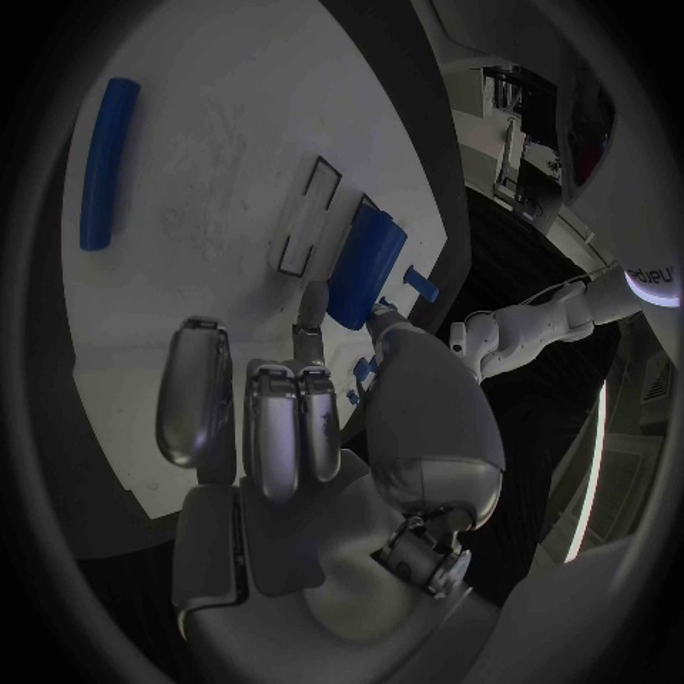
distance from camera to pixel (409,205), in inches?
6.6 inches
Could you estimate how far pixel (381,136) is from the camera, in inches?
4.2 inches
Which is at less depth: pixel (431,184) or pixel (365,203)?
Pixel (365,203)
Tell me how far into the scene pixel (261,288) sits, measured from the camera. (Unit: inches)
4.6 inches
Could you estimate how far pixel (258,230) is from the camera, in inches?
3.7 inches
